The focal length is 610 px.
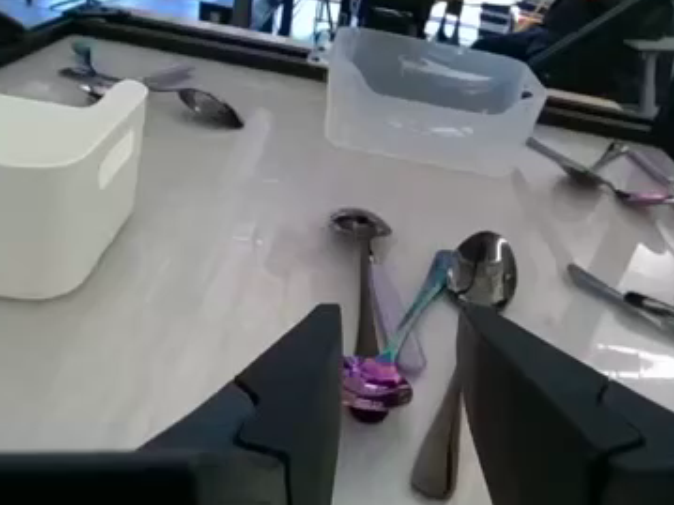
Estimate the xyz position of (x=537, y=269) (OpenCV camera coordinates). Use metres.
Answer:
(0.150, 0.012, 0.454)

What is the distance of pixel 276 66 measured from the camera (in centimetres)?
72.8

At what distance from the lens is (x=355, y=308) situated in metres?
0.381

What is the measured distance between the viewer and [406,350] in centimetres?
35.5

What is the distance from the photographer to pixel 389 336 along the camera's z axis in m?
0.359

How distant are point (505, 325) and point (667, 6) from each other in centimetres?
77.7

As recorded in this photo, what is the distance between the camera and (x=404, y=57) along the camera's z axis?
2.121 feet

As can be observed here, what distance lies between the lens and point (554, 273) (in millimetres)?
456

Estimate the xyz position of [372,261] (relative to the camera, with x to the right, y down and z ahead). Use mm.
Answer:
(25, 6, 420)

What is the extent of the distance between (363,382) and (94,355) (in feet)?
0.449

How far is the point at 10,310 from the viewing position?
1.071 feet

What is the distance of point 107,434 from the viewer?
0.274 metres

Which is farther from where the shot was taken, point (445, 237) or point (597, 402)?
point (445, 237)

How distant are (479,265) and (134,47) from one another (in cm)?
51.8

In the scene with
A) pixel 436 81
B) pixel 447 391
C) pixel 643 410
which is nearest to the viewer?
pixel 643 410

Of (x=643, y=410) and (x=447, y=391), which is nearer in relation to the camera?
(x=643, y=410)

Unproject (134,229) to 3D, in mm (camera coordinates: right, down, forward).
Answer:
(-135, -15, 406)

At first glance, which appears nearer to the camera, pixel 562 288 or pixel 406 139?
pixel 562 288

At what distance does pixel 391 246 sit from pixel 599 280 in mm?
155

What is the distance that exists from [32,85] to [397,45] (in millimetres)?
364

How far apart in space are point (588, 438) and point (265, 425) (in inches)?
1.31

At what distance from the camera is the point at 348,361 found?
30.6 cm

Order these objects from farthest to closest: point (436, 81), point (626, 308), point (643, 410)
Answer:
point (436, 81) → point (626, 308) → point (643, 410)
